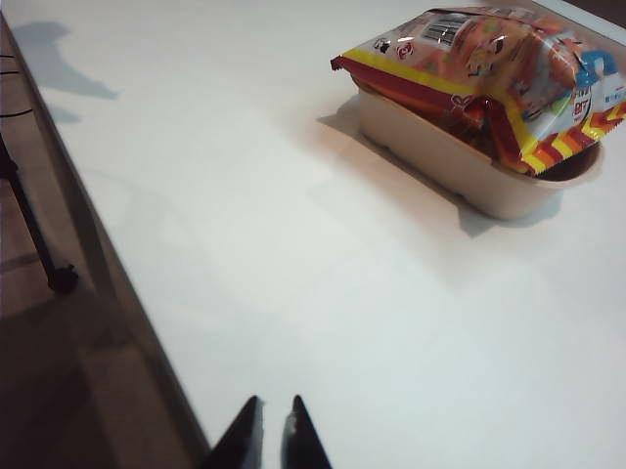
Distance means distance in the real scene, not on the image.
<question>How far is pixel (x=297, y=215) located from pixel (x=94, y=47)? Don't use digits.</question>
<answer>twenty-seven centimetres</answer>
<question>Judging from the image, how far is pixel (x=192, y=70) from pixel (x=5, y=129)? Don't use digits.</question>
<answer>one hundred forty centimetres</answer>
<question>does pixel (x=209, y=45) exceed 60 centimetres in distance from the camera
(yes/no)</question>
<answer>no</answer>
